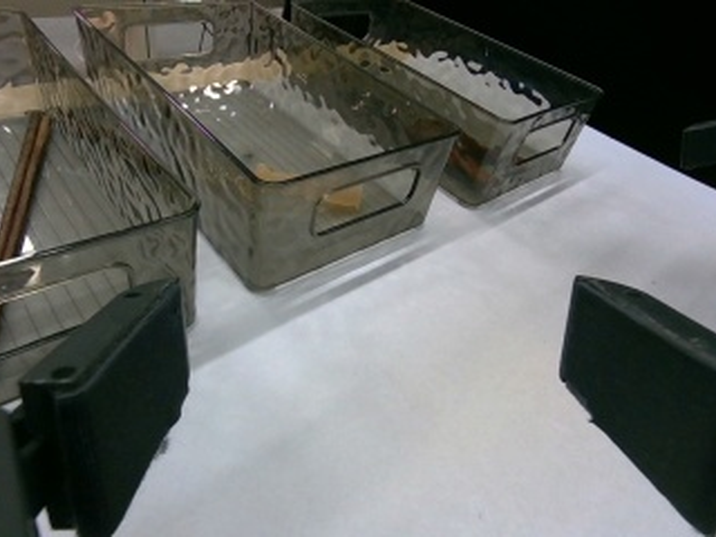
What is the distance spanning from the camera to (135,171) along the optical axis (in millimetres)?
253

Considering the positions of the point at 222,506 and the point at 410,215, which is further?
the point at 410,215

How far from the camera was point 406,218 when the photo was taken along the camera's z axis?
0.335m

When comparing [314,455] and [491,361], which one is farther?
[491,361]

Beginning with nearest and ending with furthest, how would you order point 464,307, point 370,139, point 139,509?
1. point 139,509
2. point 464,307
3. point 370,139

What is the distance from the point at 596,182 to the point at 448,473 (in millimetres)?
355

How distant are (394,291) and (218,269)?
0.108 metres

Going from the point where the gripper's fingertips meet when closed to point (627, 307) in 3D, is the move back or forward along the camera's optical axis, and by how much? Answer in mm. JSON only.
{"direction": "back", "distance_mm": 31}

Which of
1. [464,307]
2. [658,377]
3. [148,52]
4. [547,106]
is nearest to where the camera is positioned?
[658,377]

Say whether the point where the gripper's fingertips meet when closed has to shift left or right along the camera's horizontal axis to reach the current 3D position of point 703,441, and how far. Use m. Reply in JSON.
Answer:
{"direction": "right", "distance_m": 0.043}

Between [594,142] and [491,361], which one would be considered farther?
[594,142]

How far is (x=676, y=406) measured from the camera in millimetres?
73

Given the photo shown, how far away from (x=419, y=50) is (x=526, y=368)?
1.342 ft

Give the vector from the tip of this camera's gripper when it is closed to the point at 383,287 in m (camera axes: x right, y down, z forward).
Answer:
(0.011, 0.004, 0.190)

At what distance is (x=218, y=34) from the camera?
43.7 cm

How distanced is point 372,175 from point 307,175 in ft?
0.158

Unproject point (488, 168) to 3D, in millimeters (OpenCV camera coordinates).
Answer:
(97, -74, 367)

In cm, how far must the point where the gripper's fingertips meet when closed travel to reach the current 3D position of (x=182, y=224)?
12.1

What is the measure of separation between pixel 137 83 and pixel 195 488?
244 mm

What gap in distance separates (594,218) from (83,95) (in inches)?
15.45

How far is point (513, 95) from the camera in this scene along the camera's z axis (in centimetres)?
48.7

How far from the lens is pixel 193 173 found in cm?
28.2

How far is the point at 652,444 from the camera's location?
0.253 feet

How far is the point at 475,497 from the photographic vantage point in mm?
215

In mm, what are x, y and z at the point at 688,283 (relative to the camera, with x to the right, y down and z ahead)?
(248, 11, 374)

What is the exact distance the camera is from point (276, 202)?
0.782ft

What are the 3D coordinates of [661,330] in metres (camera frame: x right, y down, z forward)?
(0.046, 0.009, 0.076)
